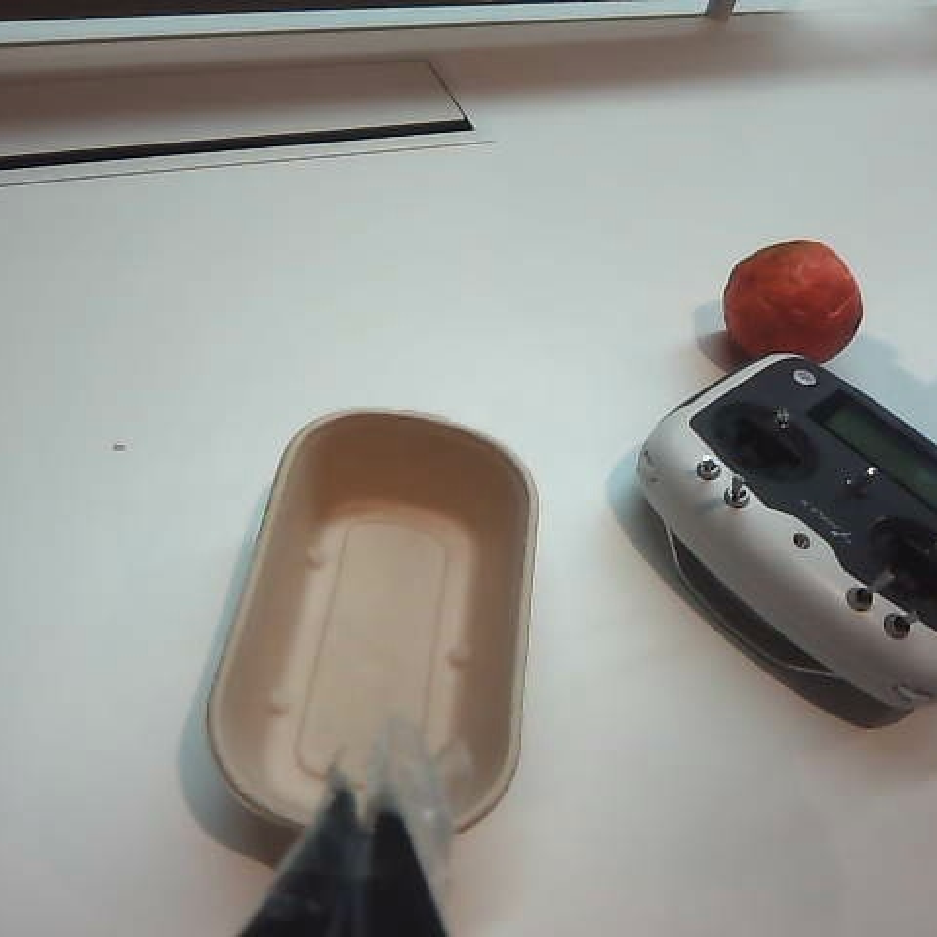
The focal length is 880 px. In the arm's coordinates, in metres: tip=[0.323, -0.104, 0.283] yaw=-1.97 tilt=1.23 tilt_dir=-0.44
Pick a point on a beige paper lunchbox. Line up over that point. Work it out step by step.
Beige paper lunchbox: at (383, 610)
Spot straight below the gripper: below the picture
Error right in the picture ≈ 0.009 m
Error up in the picture ≈ 0.181 m
Picture right, in the arm's axes = (cos(yaw), sin(yaw)) = (cos(-1.97), sin(-1.97)) = (-0.389, -0.921)
Picture up, in the arm's axes = (-sin(yaw), cos(yaw)) = (0.921, -0.389)
Move = error right × picture right + error up × picture up = 0.009 × (-0.389, -0.921) + 0.181 × (0.921, -0.389) = (0.163, -0.079) m
New position = tip + move = (0.323, -0.104) + (0.163, -0.079) = (0.486, -0.183) m
Distance to move = √(0.163² + (-0.079)²) = 0.181 m
Lined up to begin with (within 0.02 m)? 0.181 ≥ 0.02, so no
